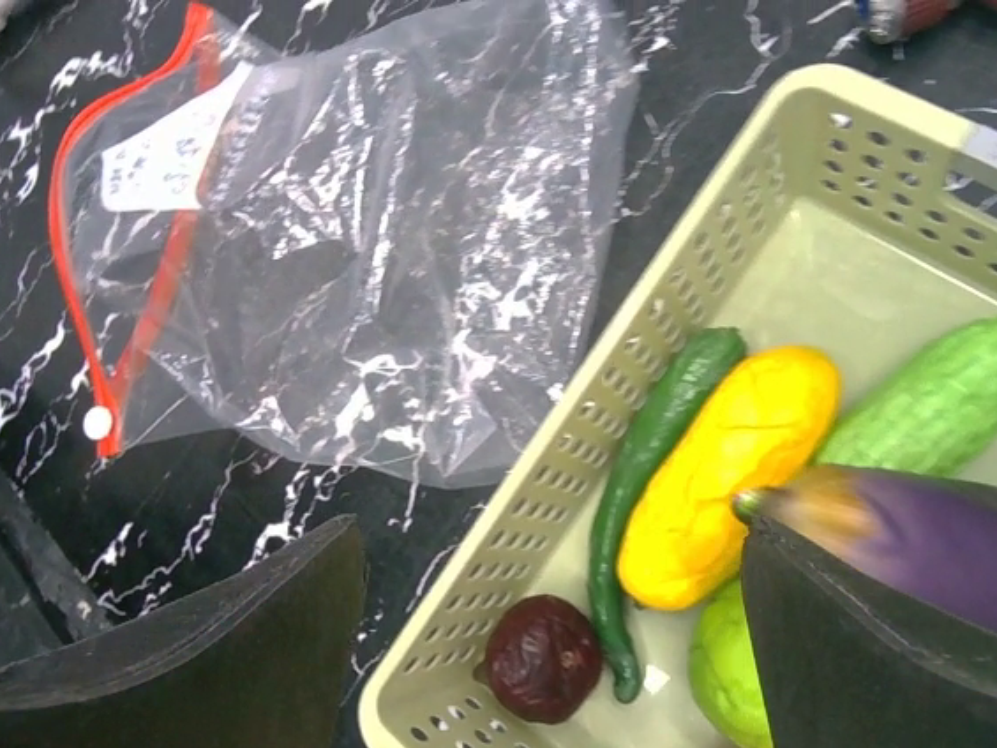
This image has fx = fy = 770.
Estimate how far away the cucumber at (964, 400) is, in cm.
27.3
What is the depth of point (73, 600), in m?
0.433
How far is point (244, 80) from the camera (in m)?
0.354
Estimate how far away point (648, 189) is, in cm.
36.7
